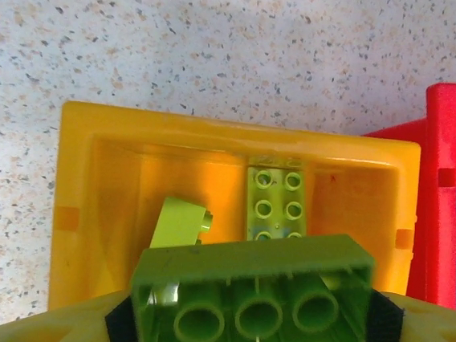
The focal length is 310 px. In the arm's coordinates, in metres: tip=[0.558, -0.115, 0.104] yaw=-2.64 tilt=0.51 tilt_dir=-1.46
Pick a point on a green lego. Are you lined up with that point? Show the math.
Green lego: pixel (251, 282)
Spot straight below the gripper: (255, 307)
Offset right in the image ≈ -0.004 m
Offset up in the image ≈ 0.010 m
Image right, in the arm's axes = (cos(yaw), sin(yaw)) = (cos(-2.64), sin(-2.64)) = (-0.877, -0.481)
Image up, in the arm's axes = (-sin(yaw), cos(yaw)) = (0.481, -0.877)
Move = offset right × image right + offset up × image up = -0.004 × (-0.877, -0.481) + 0.010 × (0.481, -0.877) = (0.008, -0.007) m
New position = tip + move = (0.558, -0.115) + (0.008, -0.007) = (0.566, -0.122) m
Length of the move = √(0.008² + (-0.007)²) = 0.011 m
Lined up (within 0.02 m)? 0.011 < 0.02, so yes
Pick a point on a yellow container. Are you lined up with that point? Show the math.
Yellow container: pixel (83, 225)
Spot straight below the gripper: (255, 307)
Offset right in the image ≈ -0.052 m
Offset up in the image ≈ 0.024 m
Image right, in the arm's axes = (cos(yaw), sin(yaw)) = (cos(-2.64), sin(-2.64)) = (-0.877, -0.481)
Image up, in the arm's axes = (-sin(yaw), cos(yaw)) = (0.481, -0.877)
Move = offset right × image right + offset up × image up = -0.052 × (-0.877, -0.481) + 0.024 × (0.481, -0.877) = (0.057, 0.004) m
New position = tip + move = (0.558, -0.115) + (0.057, 0.004) = (0.615, -0.111) m
Length of the move = √(0.057² + 0.004²) = 0.057 m
Lined up (within 0.02 m)? 0.057 ≥ 0.02, so no
